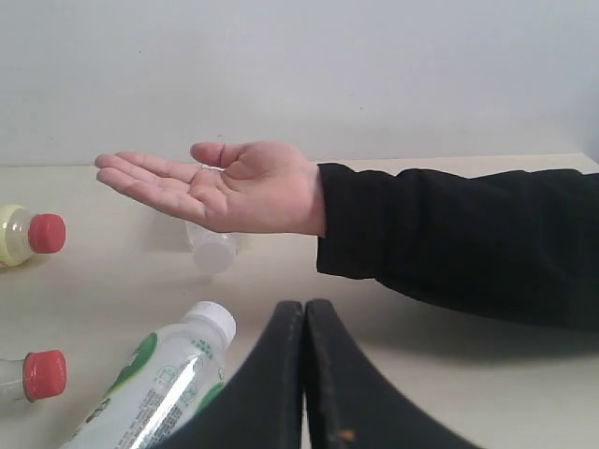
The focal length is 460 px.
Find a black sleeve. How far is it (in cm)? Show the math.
Position in the image: (502, 245)
Edges: (457, 310), (460, 177)
Size in pixels = sqrt((460 - 457)^2 + (310 - 177)^2) = 133 px
Physical size ≈ 9.6 cm
Distance from the camera = focal length * physical size / size in pixels = 460 * 9.6 / 133 = 33.2 cm
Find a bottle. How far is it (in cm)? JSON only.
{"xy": [28, 234], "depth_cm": 46.3}
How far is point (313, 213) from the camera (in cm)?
32.7
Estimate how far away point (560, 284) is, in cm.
30.9
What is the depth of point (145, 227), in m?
0.55
